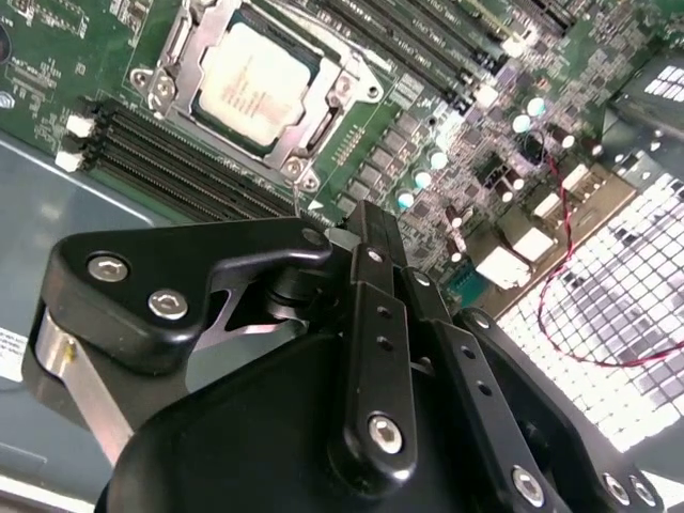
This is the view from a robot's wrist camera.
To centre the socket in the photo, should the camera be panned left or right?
Left.
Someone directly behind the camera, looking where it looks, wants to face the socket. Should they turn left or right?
Left.
